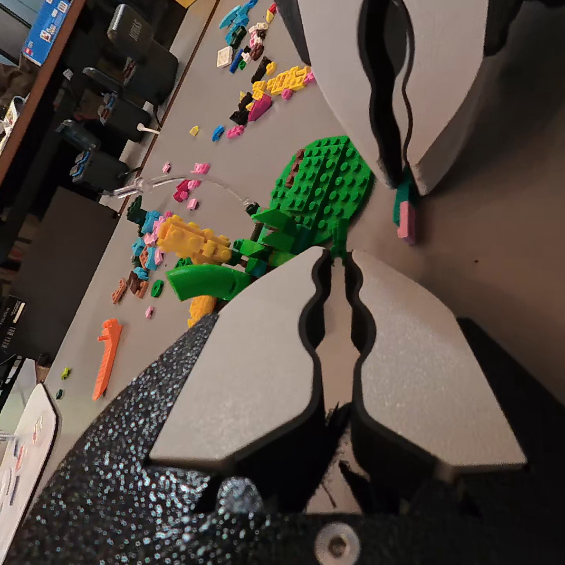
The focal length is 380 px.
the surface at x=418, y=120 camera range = 12 cm
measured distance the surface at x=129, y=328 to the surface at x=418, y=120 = 32 cm
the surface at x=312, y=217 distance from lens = 20 cm
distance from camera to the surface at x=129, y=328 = 37 cm
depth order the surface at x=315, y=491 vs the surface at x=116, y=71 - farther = the surface at x=116, y=71
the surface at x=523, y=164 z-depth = 12 cm
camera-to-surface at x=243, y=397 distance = 8 cm
